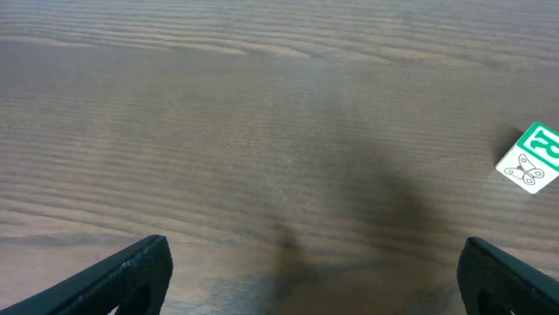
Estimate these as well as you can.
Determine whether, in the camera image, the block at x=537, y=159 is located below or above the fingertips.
above

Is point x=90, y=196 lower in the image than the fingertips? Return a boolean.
false

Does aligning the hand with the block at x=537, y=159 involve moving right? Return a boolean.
true

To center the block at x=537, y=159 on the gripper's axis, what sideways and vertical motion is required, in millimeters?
141mm to the right and 23mm down

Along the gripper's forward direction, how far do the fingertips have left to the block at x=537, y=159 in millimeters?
approximately 100mm

